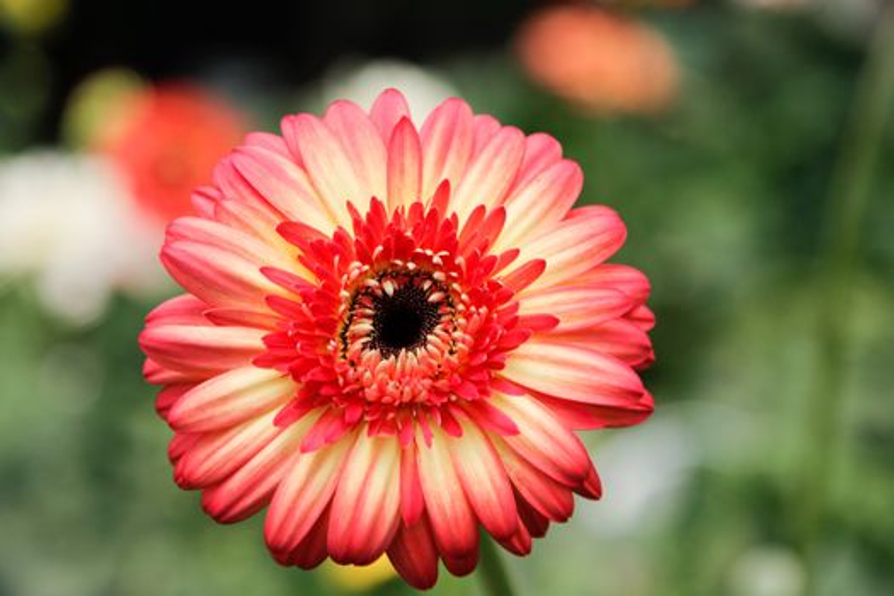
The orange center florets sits 13 inches from the camera.
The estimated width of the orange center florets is 2 inches.
